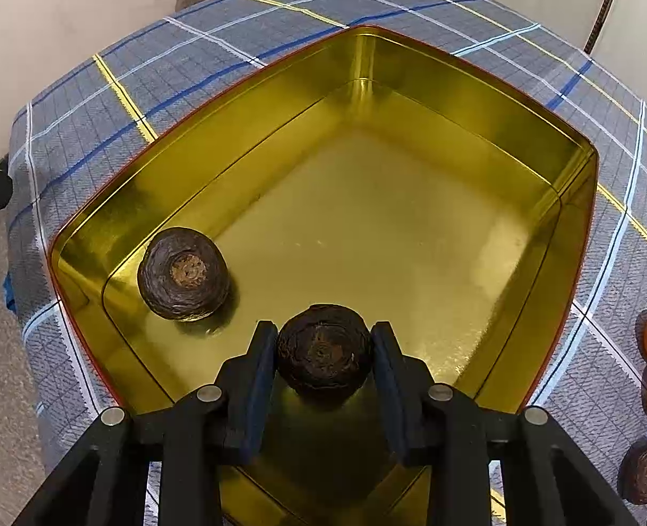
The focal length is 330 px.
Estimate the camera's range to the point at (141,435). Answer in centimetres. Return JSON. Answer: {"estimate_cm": 6.5}
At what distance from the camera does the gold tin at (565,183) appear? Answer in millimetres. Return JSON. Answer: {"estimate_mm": 161}
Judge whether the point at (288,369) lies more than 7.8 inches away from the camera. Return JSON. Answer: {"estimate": false}
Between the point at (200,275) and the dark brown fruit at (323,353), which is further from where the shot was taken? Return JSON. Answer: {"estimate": "point at (200,275)"}
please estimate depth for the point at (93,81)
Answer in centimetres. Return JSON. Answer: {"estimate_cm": 25.2}
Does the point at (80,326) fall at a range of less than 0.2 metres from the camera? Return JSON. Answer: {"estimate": true}
